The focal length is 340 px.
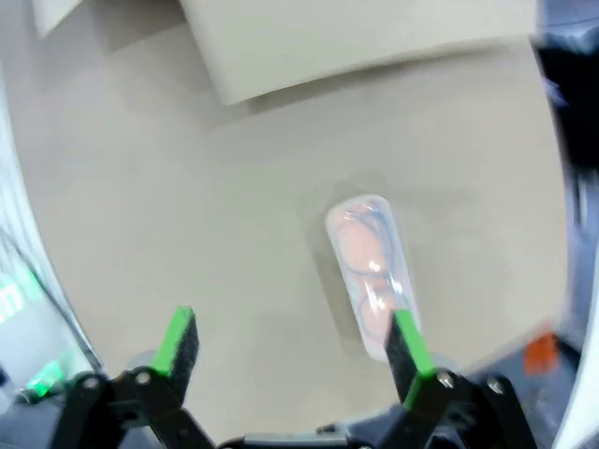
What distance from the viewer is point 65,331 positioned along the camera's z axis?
0.35 meters

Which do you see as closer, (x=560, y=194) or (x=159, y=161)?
(x=159, y=161)

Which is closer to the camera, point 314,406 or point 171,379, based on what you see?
point 171,379

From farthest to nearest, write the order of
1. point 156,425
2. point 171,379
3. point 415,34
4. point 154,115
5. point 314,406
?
point 314,406 → point 154,115 → point 415,34 → point 171,379 → point 156,425

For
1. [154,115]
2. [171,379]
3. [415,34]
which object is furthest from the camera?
[154,115]

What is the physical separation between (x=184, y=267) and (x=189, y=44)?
20.6 cm

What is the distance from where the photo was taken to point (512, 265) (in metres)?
0.35

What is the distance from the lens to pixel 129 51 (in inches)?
9.97

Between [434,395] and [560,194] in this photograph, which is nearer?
[434,395]

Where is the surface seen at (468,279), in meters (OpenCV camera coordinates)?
(0.188, 0.054, 0.345)

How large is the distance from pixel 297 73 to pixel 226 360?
0.926 feet

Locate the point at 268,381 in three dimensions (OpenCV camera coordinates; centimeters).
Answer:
(-3.5, 16.3, 34.3)

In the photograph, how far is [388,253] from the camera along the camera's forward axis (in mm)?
325

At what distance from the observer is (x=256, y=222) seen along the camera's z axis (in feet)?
0.99

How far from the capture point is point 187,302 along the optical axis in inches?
12.34

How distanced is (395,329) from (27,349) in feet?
1.69

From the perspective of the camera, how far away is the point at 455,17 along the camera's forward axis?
23.0 cm

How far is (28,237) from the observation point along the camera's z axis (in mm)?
280

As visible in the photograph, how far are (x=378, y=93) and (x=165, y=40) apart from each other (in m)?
0.20

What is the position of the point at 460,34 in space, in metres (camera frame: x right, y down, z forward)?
(0.142, -0.175, 0.242)

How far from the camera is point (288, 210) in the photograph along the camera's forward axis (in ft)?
1.00

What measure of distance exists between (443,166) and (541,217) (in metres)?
0.17

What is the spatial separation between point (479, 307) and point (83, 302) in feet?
1.46
